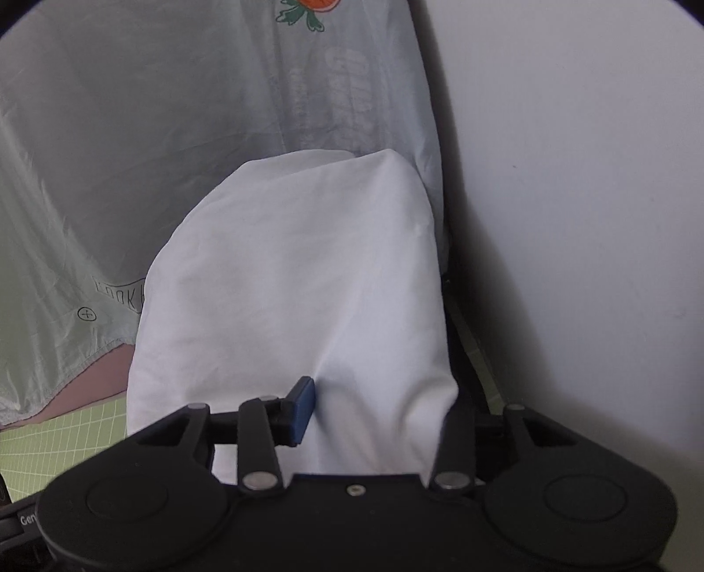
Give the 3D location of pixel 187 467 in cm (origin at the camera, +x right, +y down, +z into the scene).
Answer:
(-3.4, 3.2, 5.3)

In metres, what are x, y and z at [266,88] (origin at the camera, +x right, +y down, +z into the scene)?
(-0.060, -0.142, 0.174)

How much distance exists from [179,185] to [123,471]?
0.254 metres

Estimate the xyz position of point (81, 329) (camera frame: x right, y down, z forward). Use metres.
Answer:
(-0.370, 0.033, 0.320)

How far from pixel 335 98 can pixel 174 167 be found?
150 mm

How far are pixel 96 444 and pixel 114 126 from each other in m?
0.381

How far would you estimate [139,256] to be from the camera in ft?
0.897

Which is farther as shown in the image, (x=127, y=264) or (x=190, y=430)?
(x=127, y=264)

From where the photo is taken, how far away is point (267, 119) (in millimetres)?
195

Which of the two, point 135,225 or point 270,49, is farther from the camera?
point 135,225

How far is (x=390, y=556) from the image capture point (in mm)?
37

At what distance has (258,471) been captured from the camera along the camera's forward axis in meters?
0.057

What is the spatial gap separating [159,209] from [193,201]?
0.035 meters

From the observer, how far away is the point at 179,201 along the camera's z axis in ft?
0.809

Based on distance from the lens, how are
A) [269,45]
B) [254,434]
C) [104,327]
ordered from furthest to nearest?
[104,327] > [269,45] > [254,434]

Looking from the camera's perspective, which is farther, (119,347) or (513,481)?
(119,347)

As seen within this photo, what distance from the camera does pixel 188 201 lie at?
249 millimetres

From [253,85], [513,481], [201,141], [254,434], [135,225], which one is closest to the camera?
[513,481]

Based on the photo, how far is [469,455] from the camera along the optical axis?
2.41 inches

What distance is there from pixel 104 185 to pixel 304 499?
0.293 meters

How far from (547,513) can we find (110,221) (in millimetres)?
341

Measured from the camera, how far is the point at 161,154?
0.679ft

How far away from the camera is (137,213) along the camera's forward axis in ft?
0.788
